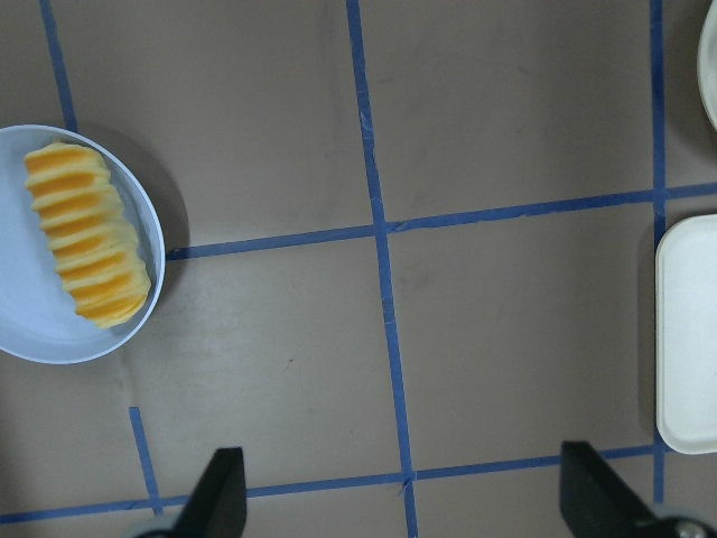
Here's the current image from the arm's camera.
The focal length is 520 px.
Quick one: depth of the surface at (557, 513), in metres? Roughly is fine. It's roughly 0.50 metres from the lens.
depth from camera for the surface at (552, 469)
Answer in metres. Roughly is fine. Its depth is about 0.49 metres.
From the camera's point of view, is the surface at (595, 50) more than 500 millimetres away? No.
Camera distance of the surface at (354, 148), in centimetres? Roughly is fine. Maybe 43 centimetres.
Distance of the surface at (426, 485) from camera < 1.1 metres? Yes.
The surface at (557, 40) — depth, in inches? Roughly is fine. Roughly 16 inches.
